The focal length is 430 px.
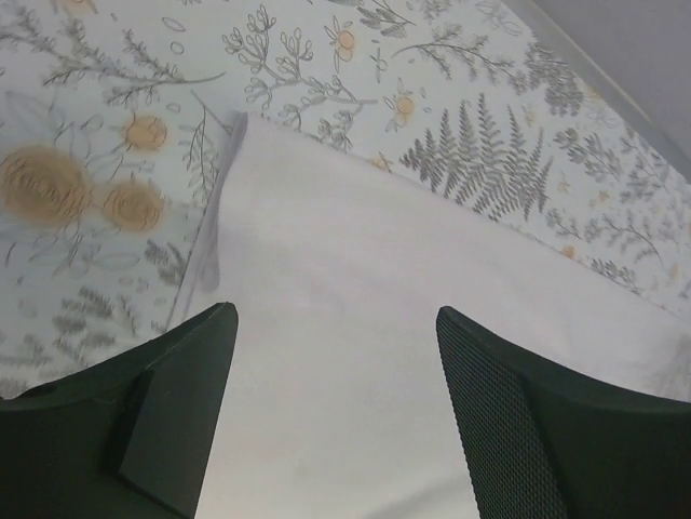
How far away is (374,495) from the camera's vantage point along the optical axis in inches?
13.25

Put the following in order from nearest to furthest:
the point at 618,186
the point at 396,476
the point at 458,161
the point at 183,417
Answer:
the point at 183,417, the point at 458,161, the point at 396,476, the point at 618,186

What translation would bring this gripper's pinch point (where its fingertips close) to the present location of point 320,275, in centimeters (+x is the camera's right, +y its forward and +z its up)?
(-1.0, 13.2, 1.0)

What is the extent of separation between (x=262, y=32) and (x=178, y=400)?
8.45 inches

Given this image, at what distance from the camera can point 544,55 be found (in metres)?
0.338

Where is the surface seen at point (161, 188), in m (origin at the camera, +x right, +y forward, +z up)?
(-0.096, 0.229, 0.041)

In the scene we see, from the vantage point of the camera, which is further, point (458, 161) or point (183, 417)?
point (458, 161)

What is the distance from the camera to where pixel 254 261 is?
0.260 metres

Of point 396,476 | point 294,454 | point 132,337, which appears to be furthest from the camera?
point 396,476

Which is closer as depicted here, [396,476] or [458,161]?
[458,161]

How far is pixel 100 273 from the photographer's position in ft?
0.732

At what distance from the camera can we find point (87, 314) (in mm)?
224

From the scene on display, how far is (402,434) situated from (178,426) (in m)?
0.273

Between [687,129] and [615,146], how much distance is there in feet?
0.293

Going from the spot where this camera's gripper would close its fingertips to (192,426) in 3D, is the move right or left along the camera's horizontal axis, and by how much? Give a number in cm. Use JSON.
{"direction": "left", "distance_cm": 3.6}

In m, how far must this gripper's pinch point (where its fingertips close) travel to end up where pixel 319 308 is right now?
0.137

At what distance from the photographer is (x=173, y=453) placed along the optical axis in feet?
0.316

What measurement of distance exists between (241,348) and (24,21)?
0.650 feet

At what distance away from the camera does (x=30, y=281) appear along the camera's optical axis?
21.0 cm

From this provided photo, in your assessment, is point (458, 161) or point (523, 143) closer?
point (458, 161)

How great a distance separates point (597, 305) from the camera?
1.411 feet

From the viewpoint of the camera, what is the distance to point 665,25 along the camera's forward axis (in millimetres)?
310

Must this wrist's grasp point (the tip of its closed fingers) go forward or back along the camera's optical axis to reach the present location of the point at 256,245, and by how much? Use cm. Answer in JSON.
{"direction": "forward", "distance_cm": 11.0}

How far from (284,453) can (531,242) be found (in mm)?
266

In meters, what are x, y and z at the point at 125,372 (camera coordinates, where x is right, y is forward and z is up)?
(-0.043, 0.086, -0.022)

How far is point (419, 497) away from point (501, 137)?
306 mm

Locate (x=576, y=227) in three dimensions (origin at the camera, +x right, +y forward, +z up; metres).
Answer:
(0.223, 0.393, 0.033)
